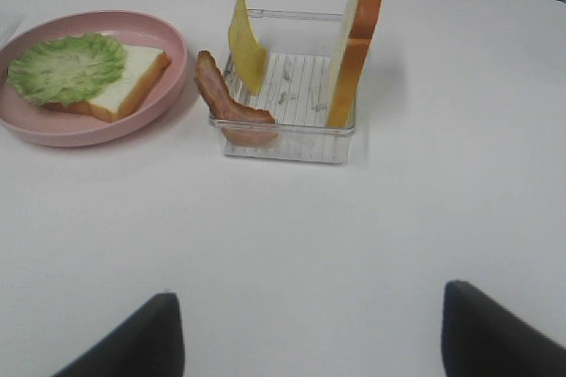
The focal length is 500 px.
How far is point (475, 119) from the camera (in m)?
0.510
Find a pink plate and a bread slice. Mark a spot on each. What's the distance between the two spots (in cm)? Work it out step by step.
Pink plate: at (36, 124), depth ≈ 49.4 cm
Bread slice: at (120, 98), depth ≈ 49.4 cm
Gap in the image plane ≈ 8.5 cm
Depth gap = 49.4 - 49.4 = 0.0 cm
Straight-line distance = sqrt(gap in the image plane^2 + depth gap^2) = sqrt(8.5^2 + 0.0^2) = 8.5 cm
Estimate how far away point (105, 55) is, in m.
0.531
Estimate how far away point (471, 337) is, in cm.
10.2
